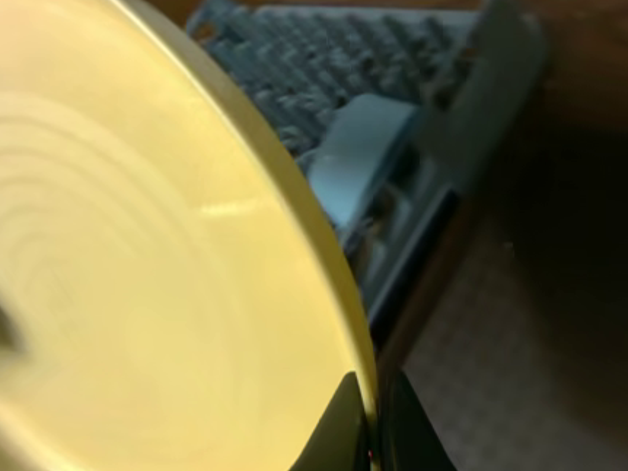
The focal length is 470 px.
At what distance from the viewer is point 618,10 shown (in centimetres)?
37.6

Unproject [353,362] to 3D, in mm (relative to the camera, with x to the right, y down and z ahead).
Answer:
(8, 24, 89)

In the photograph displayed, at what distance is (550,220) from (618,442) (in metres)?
0.157

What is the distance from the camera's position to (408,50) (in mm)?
443

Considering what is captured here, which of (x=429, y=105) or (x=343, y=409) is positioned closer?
(x=343, y=409)

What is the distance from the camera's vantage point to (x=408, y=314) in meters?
0.389

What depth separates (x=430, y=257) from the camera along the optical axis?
393 mm

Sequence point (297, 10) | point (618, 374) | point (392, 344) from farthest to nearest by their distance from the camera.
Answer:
point (297, 10) → point (392, 344) → point (618, 374)

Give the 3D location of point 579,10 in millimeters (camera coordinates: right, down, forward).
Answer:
(240, -204, 401)

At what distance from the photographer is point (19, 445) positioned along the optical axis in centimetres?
17.0

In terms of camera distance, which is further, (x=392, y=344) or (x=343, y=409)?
(x=392, y=344)

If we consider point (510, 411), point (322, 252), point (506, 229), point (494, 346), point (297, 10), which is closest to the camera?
point (322, 252)

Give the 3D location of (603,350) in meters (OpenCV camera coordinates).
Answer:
(0.189, 0.075, 0.286)

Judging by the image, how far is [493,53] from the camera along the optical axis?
0.362 meters

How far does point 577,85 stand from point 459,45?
118 mm

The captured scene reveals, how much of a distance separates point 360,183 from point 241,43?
0.474 m

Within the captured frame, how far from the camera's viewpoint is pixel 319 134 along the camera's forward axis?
0.542m

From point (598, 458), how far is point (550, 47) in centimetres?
33.9

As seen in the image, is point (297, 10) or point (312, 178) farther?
point (297, 10)

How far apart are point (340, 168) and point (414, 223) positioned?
7.7 centimetres

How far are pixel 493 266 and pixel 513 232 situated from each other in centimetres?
3.1

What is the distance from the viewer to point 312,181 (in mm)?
367

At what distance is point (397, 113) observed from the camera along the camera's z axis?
0.346 metres
